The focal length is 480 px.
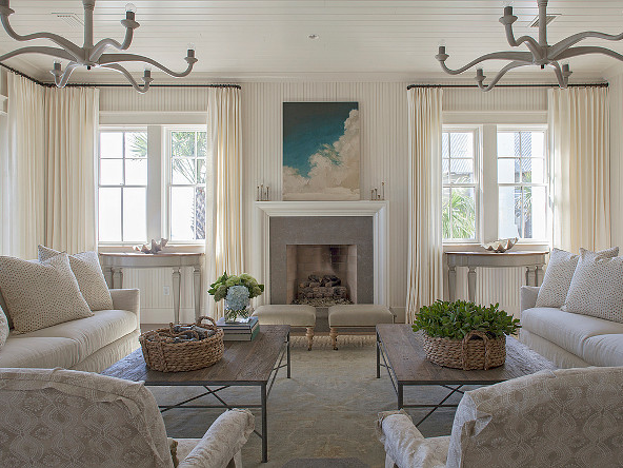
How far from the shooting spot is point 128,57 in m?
3.10

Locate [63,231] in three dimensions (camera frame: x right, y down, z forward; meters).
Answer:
(-2.82, -0.03, 5.49)

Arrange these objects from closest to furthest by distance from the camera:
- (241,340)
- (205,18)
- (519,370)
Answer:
(519,370) < (241,340) < (205,18)

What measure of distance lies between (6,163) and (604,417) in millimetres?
5532

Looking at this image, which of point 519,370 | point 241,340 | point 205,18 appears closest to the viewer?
point 519,370

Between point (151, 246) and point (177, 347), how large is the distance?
3474 mm

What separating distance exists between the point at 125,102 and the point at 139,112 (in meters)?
0.21

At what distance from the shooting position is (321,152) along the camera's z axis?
219 inches

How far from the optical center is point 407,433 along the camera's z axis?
1415 millimetres

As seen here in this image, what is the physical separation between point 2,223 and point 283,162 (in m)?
2.98

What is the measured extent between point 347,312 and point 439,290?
139 centimetres

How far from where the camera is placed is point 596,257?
3423 mm

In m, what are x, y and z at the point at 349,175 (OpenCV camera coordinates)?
(0.44, -0.67, 5.54)

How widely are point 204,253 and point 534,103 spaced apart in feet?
13.9

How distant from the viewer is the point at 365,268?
549 cm

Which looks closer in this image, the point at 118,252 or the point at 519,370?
the point at 519,370

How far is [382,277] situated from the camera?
533 cm

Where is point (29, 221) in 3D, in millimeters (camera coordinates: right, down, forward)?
(-3049, -131, 5223)

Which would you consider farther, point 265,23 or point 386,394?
point 265,23

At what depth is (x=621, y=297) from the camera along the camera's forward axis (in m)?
3.17

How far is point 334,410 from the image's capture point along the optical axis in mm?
2964

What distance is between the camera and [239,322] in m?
3.11

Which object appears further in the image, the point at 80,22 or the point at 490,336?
the point at 80,22
